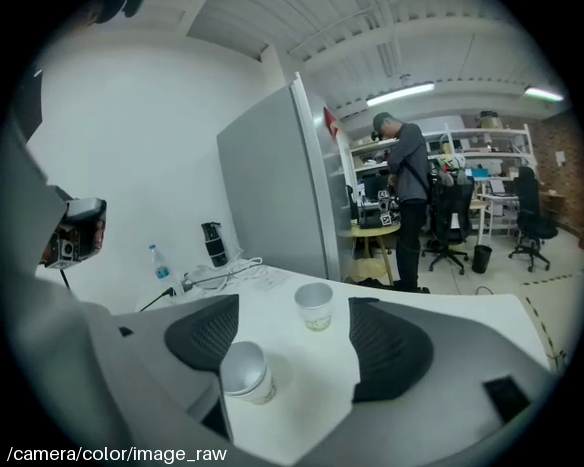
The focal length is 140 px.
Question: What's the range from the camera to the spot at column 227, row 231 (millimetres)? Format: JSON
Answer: {"result_mm": 807}

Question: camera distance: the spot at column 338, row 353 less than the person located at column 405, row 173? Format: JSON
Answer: {"result": true}

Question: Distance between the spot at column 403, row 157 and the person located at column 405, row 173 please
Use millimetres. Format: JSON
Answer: {"result_mm": 126}

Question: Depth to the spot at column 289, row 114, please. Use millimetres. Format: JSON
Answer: {"result_mm": 423}

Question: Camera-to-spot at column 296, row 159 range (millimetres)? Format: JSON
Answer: {"result_mm": 467}

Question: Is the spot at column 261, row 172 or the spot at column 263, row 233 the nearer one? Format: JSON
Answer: {"result": "spot at column 261, row 172"}

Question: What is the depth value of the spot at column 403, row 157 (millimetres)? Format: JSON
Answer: {"result_mm": 790}

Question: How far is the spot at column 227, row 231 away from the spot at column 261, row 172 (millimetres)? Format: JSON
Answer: {"result_mm": 446}

